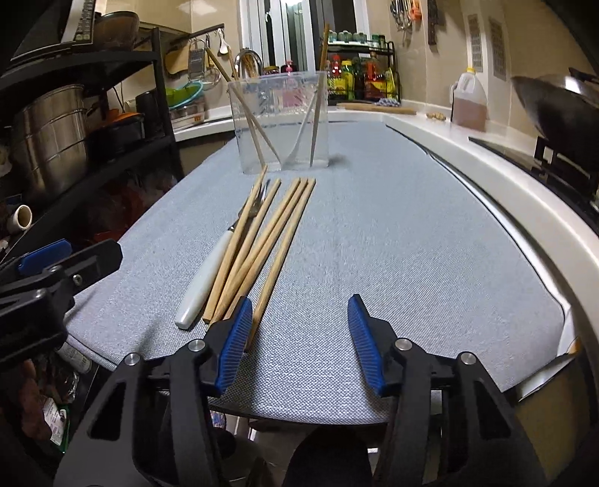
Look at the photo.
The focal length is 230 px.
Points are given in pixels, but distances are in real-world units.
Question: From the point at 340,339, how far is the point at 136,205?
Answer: Estimated: 0.830m.

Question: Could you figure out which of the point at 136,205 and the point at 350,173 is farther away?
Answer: The point at 136,205 sits farther back.

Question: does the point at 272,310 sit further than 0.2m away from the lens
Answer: no

